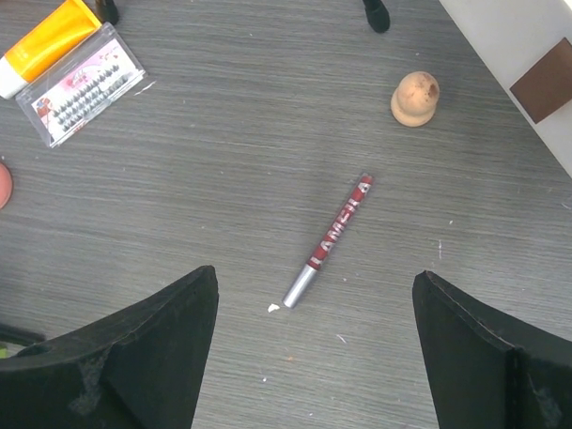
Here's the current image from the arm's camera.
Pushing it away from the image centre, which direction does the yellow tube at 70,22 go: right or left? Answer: left
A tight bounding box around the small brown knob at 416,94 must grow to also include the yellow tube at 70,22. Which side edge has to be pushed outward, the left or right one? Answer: left
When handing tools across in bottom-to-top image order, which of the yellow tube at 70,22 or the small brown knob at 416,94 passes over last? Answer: the yellow tube
